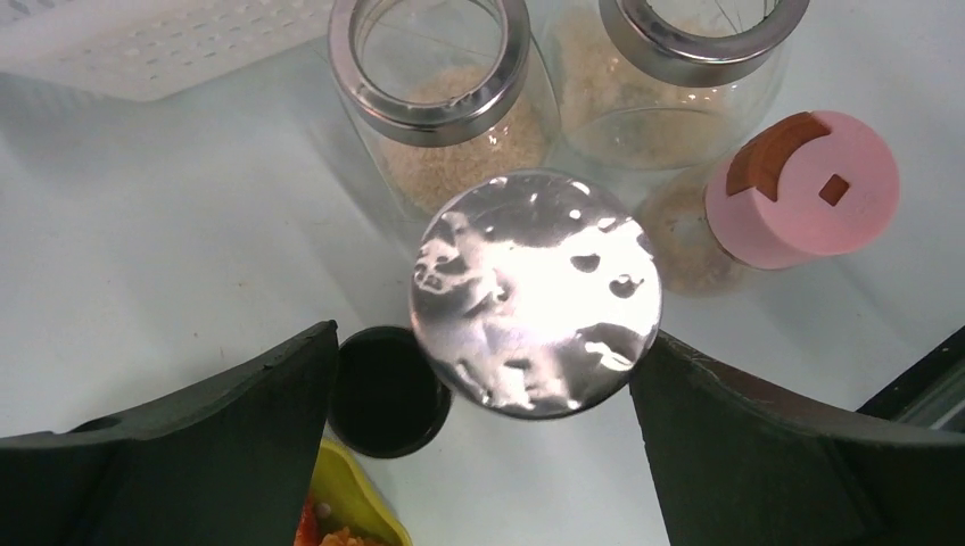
Q1. I'm curious how wide the metal jar lid seen at (537, 300) is. Answer in cm.
A1. 5.5 cm.

Q2. How far do you reckon the bottle seen at (789, 205) is from the metal-lidded jar seen at (437, 61)? Answer in cm.
A2. 12.3 cm.

